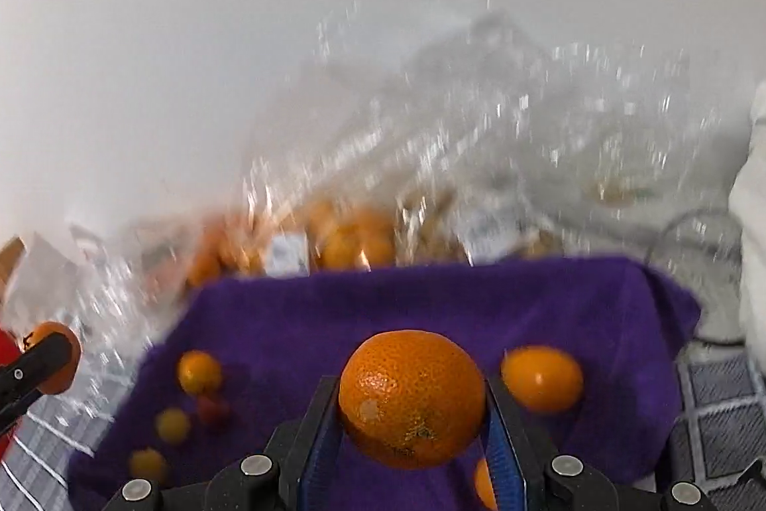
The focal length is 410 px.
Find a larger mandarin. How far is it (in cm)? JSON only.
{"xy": [412, 398], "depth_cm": 9.9}
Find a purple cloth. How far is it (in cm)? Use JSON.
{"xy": [404, 304], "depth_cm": 26.2}
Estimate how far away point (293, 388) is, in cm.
25.0
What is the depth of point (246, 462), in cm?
7.5
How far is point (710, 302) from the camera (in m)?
0.208
